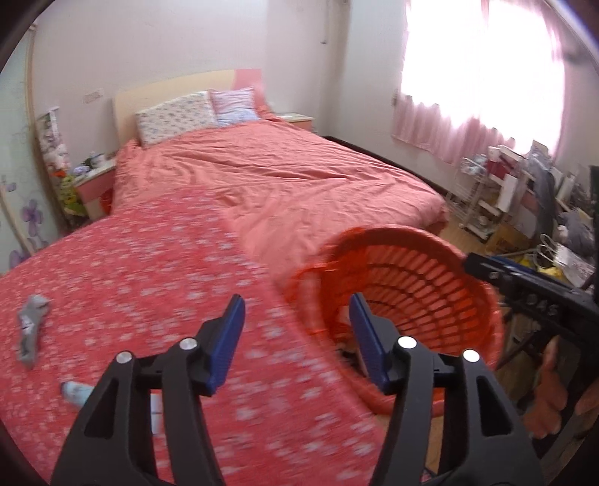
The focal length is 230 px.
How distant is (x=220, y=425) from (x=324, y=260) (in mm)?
202

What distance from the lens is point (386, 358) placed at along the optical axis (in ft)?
0.228

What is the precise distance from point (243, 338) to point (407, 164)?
97.68 inches

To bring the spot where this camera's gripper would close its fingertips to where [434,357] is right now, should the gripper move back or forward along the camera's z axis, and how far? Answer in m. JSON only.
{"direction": "back", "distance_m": 0.065}

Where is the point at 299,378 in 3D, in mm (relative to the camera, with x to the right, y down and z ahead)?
(1, 104, 156)

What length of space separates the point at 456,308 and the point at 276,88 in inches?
99.16

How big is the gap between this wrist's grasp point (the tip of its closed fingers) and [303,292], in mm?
105

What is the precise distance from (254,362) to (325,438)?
3.26 inches

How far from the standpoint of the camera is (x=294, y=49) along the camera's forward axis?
1818 millimetres

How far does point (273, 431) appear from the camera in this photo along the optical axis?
12.3 cm

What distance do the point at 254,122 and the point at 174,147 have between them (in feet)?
2.330

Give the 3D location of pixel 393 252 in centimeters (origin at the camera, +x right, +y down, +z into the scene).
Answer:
(14.9, 1.2, 33.9)

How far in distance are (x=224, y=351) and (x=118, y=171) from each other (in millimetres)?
1573

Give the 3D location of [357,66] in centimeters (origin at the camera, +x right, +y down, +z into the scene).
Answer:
(69.2, -205.2, 200.3)

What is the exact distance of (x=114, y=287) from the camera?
0.203 meters

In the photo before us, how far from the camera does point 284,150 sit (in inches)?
48.79

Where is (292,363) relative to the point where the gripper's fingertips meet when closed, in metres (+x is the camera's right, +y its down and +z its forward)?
(-0.004, 0.060, 0.036)

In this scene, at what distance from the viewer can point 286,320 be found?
0.644ft

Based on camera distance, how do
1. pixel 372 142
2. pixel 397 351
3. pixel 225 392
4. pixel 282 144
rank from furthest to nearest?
pixel 372 142
pixel 282 144
pixel 225 392
pixel 397 351

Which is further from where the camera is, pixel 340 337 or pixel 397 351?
pixel 340 337

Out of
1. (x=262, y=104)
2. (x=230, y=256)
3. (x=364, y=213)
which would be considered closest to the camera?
(x=230, y=256)

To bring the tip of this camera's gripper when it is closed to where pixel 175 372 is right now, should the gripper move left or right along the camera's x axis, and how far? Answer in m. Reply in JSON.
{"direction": "left", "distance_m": 0.038}

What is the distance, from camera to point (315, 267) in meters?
0.254

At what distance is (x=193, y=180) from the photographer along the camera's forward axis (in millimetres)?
941

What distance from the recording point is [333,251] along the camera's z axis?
27.9 centimetres

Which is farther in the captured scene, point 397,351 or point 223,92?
point 223,92

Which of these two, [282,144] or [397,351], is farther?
[282,144]
